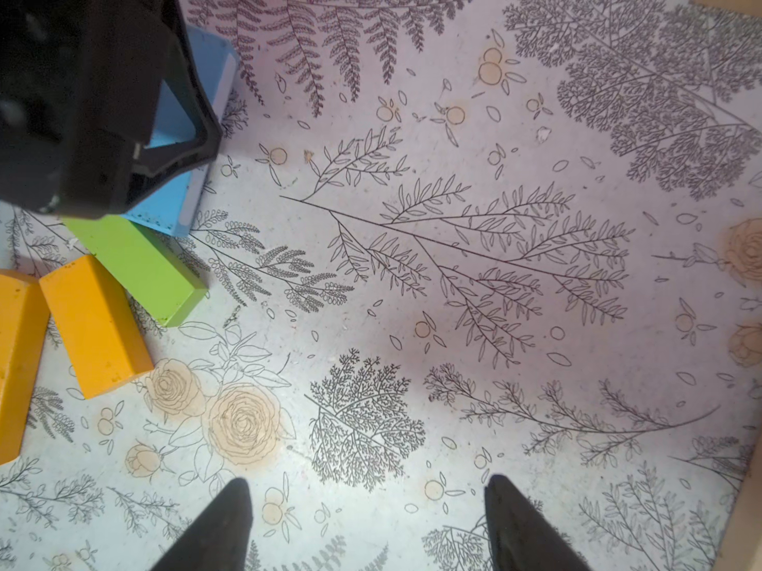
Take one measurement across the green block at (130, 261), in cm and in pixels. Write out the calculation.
Actual size ≈ 2.6 cm
Edges: (115, 277), (156, 236)
Apparent size = √((156 − 115)² + (277 − 236)²) = 58 px
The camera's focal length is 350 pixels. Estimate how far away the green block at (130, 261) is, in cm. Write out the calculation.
Depth = focal length × actual size / apparent size = 350 × 2.6 / 58 = 15.7 cm
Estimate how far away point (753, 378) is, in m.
0.155
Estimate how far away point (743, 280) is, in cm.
15.6
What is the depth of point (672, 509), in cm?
15.8
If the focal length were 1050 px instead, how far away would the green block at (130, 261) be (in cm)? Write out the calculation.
Depth = focal length × actual size / apparent size = 1050 × 2.6 / 58 = 47.1 cm
